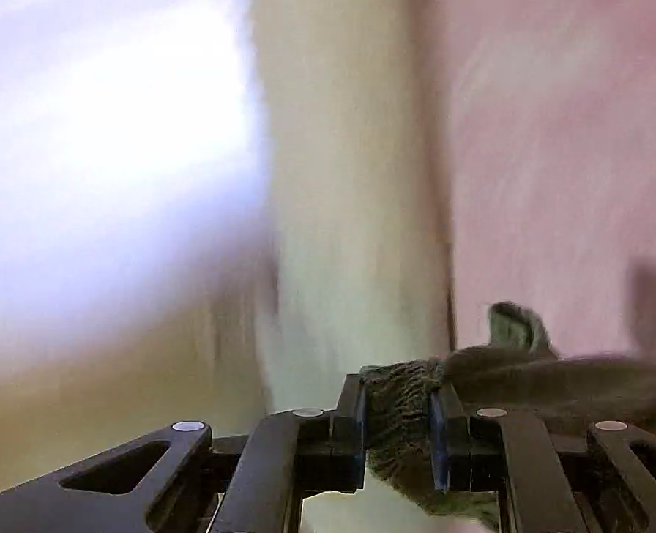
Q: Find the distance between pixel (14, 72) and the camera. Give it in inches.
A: 51.3
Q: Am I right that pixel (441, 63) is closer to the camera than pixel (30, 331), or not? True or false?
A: True.
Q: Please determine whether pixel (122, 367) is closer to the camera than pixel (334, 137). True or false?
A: False.
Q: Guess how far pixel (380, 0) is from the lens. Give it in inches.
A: 18.5
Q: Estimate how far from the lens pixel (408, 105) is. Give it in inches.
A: 20.8
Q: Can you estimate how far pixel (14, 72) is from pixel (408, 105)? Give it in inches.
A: 51.3
